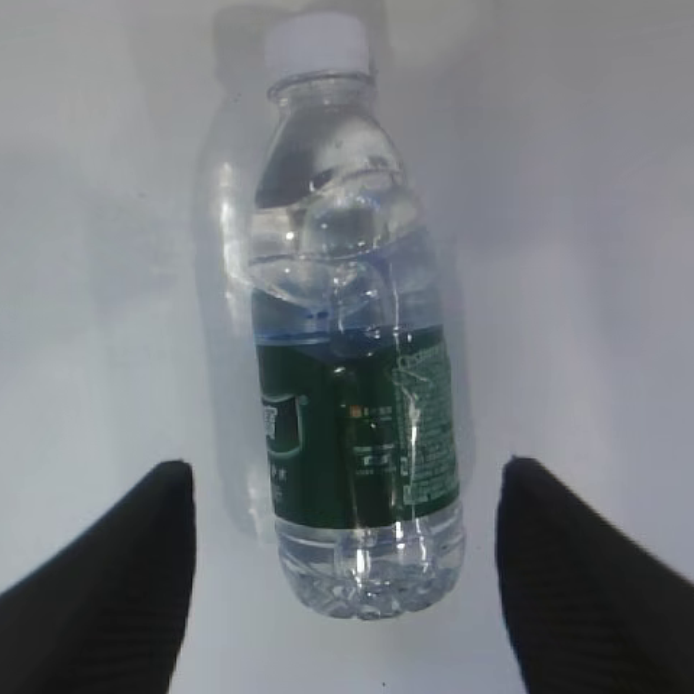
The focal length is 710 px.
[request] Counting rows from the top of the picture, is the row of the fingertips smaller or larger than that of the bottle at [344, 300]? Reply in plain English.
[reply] The row number is larger for the fingertips.
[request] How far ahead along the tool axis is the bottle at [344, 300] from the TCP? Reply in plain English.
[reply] The bottle at [344, 300] lies ahead of the gripper tips, along the gripper axis, by 8.9 centimeters.
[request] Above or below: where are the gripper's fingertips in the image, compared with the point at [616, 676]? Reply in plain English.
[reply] The gripper's fingertips appear above the point at [616, 676] in the image.
